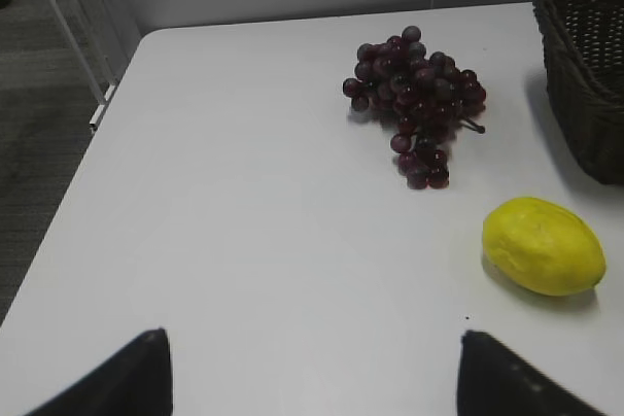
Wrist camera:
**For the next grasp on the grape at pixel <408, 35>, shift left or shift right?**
Right

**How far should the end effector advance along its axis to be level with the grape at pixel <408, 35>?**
43 cm

